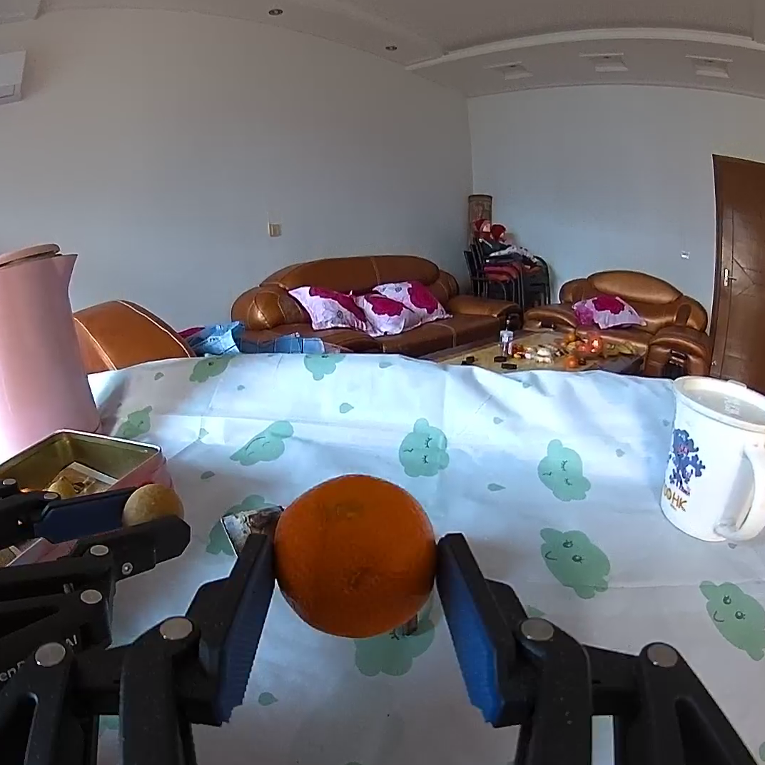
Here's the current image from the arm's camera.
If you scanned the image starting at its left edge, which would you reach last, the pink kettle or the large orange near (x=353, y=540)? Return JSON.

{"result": "the large orange"}

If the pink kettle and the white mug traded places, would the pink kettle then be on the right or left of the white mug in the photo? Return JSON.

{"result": "right"}

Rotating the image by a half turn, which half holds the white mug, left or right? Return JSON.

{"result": "left"}

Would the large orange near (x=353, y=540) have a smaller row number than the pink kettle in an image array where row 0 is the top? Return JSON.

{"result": "no"}

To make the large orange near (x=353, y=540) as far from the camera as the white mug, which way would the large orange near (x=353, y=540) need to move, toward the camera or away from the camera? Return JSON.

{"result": "away from the camera"}

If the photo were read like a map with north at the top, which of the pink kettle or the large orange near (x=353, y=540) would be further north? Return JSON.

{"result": "the pink kettle"}

